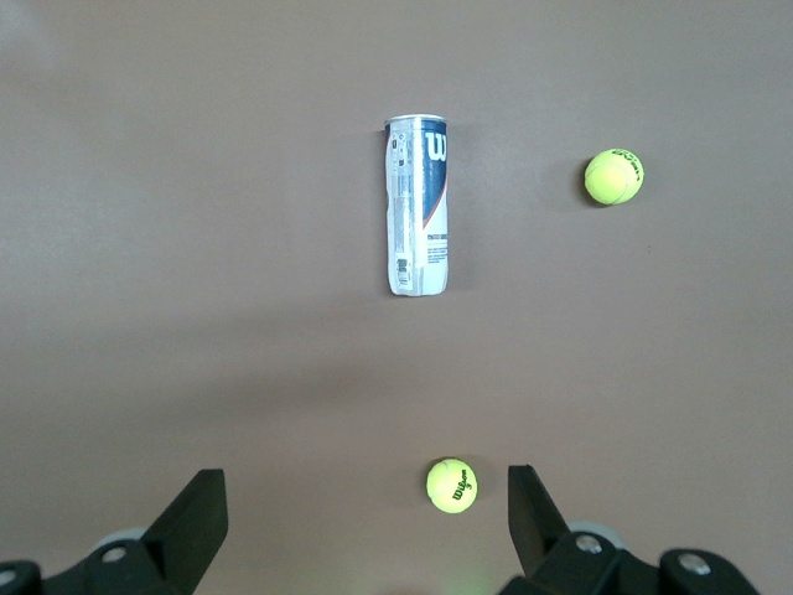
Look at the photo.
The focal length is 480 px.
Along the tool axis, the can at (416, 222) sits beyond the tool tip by 0.414 m.
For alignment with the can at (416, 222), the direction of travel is right.
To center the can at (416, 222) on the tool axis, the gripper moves 0.035 m to the right and 0.103 m up.
